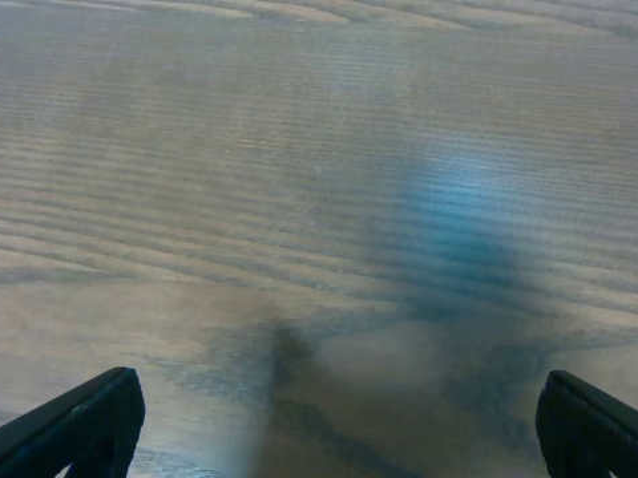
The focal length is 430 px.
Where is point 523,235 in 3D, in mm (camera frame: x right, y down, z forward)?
(94, -2, 194)

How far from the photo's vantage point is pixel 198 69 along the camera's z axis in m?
0.256

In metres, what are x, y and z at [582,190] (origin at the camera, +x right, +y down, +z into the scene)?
(0.127, -0.023, 0.203)

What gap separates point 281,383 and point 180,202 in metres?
0.101

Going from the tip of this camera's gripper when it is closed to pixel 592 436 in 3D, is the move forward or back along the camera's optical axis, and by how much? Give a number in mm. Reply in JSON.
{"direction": "back", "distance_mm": 21}

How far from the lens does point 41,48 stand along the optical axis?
273 mm

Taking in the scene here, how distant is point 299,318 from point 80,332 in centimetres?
9.5

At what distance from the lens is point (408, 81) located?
0.241 m

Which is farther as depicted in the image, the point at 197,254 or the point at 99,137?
the point at 99,137

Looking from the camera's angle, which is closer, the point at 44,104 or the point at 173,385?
the point at 173,385

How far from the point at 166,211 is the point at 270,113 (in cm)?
7.7

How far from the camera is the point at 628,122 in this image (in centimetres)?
21.9

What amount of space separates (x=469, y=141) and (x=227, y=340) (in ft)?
0.503

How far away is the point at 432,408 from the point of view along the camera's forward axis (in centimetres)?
16.5

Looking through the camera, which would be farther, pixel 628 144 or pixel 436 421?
pixel 628 144

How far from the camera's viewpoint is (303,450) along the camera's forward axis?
161mm

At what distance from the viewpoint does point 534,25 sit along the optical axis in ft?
0.840

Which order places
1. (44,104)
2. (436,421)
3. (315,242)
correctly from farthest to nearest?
1. (44,104)
2. (315,242)
3. (436,421)

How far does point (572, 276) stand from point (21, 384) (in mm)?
236

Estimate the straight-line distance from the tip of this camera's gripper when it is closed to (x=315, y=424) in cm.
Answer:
7.9

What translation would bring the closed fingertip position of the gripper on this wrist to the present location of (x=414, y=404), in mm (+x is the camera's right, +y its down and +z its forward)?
(34, 30, 70)

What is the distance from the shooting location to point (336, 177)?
0.215 metres

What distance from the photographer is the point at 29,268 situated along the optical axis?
20.3 centimetres

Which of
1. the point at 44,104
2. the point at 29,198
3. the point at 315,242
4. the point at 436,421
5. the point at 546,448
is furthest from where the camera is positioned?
the point at 44,104

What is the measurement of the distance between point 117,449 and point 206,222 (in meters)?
0.131

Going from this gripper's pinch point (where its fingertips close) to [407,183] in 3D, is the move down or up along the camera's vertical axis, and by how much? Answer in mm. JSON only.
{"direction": "up", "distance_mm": 61}

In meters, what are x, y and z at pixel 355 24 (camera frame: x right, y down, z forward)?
(0.023, -0.133, 0.265)
